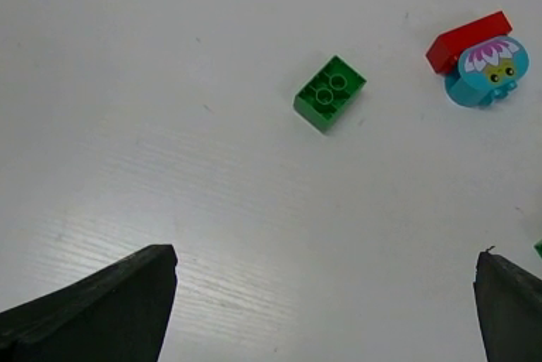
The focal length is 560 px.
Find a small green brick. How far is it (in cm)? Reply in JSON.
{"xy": [333, 88], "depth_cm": 40.7}
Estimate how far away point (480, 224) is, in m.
0.430
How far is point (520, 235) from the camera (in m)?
0.434
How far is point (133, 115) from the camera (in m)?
0.400
